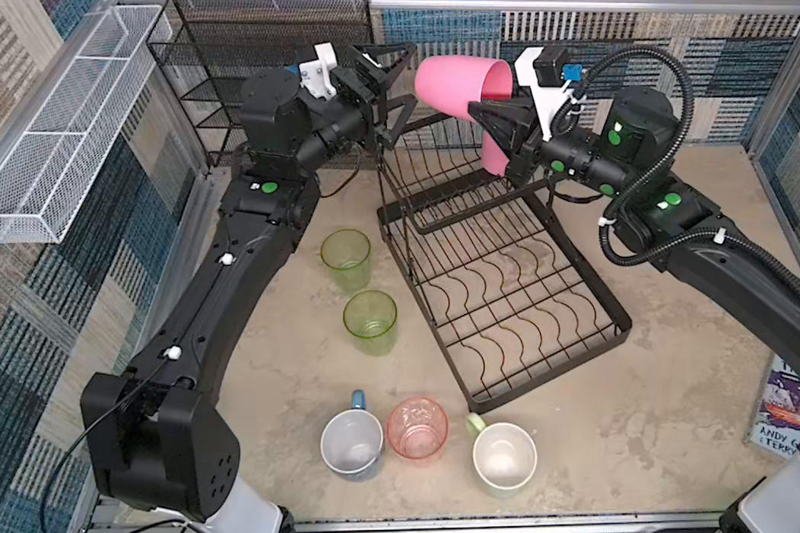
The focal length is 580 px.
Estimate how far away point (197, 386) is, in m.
0.44
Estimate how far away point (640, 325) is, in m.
0.98
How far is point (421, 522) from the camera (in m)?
0.81
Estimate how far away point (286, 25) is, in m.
1.03
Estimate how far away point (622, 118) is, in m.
0.54
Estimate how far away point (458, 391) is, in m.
0.88
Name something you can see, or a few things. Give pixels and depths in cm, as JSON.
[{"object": "white wire mesh basket", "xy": [51, 160], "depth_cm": 75.1}, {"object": "pink translucent glass cup", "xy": [417, 426], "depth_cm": 86.2}, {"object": "white blue-handled mug", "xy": [351, 439], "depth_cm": 82.9}]
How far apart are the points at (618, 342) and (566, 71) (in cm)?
54.1
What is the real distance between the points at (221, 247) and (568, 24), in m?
0.77
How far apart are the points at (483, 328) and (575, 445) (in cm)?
22.7
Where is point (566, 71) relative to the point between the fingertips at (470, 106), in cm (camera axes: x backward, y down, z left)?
11.1, -1.4, -9.1
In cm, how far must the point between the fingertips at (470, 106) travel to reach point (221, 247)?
31.2
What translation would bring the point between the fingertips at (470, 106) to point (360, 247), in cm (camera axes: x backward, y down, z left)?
-31.4, 18.6, 18.2
